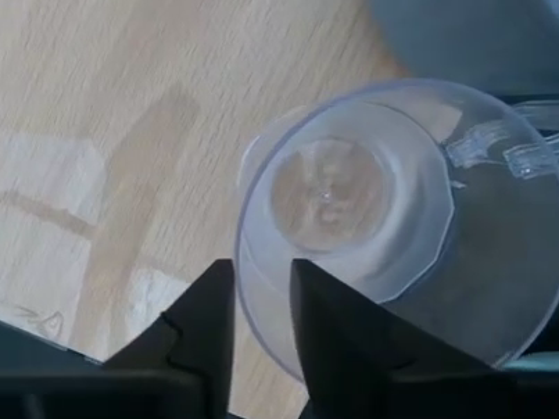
The photo places pixel <226, 176> at a depth of 17.7 centimetres.
Pixel <303, 328> appears at a camera distance of 9.5 centimetres.
The camera sees pixel <25, 111> at a depth of 16.4 centimetres.
For pixel <518, 212> versus pixel <64, 348>, the deeper object is pixel <64, 348>.
The Euclidean distance from pixel <518, 212> to pixel <81, 193> measures 14.9 centimetres.
From the viewpoint of this photo, pixel <272, 372> is 19.1 centimetres away.
The depth of pixel <81, 193> is 17.2 centimetres.
